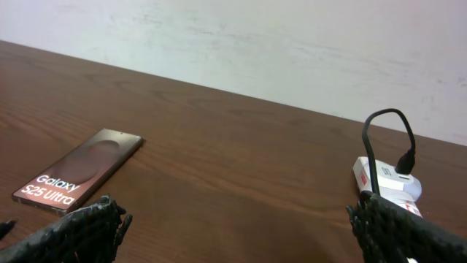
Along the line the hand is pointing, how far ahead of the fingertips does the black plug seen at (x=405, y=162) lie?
Close to 0.194m.

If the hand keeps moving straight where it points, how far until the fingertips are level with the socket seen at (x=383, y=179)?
That'd be 0.179m.

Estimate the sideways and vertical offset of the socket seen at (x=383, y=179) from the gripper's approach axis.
To line the gripper up with the socket seen at (x=383, y=179) in its own frame, it should move 0.195m to the right and 0.112m down.

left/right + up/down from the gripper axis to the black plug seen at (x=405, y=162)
Move the gripper 0.229m to the right and 0.096m down.

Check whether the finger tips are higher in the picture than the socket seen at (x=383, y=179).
No.

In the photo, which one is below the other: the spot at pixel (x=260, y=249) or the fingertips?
The spot at pixel (x=260, y=249) appears below the fingertips in the photo.

